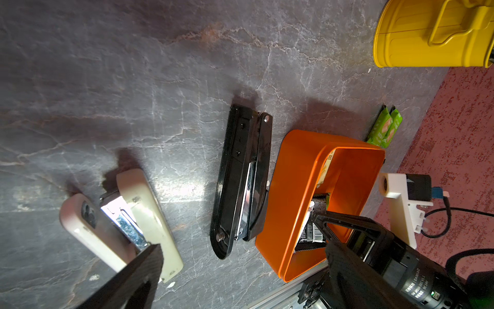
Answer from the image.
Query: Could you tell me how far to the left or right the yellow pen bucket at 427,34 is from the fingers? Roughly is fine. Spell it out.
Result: right by two hundred twenty-one millimetres
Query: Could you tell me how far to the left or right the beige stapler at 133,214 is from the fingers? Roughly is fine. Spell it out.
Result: left by seventy-seven millimetres
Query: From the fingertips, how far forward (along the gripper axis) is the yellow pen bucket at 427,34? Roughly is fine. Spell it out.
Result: one hundred eighty-five millimetres
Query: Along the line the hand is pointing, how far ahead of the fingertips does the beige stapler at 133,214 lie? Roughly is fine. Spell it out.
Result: twenty-seven millimetres
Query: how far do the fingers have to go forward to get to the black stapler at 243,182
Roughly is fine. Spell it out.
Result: seventy-seven millimetres
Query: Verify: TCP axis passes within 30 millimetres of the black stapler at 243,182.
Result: yes
